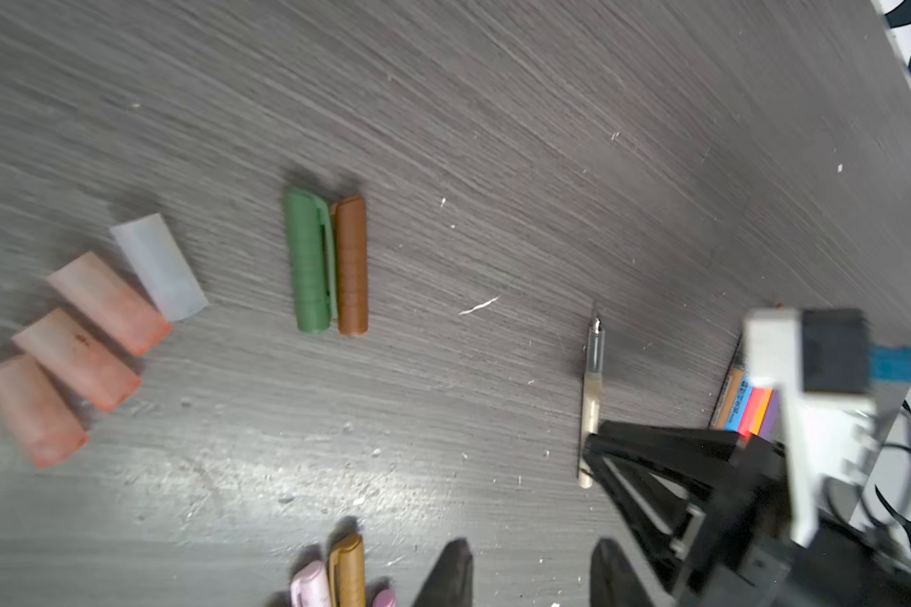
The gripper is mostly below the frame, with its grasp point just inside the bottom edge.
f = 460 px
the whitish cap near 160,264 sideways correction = 5 inches to the left
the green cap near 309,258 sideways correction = 4 inches to the left
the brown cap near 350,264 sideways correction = 3 inches to the left
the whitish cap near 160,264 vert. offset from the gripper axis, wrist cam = 1 inch up
